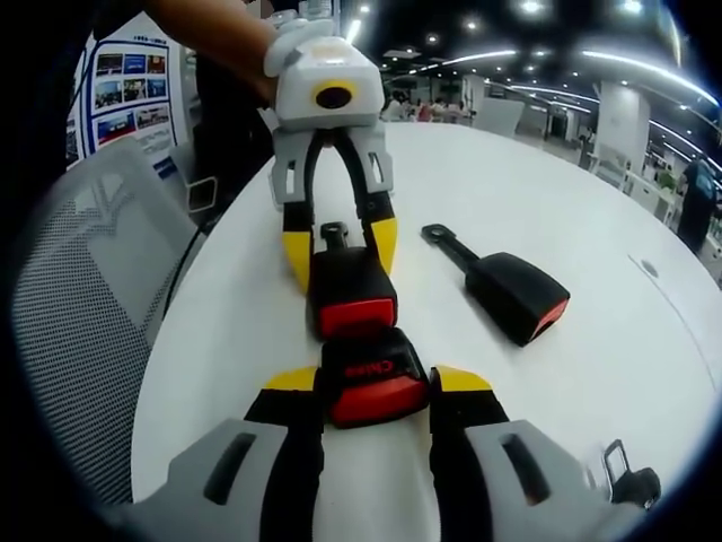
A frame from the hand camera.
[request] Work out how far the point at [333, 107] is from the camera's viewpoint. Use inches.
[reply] ~5.0 inches.
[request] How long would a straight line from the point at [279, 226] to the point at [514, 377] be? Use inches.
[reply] ~11.2 inches.
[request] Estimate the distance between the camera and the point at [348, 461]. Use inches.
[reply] ~3.4 inches.
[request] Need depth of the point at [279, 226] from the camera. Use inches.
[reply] ~11.0 inches.
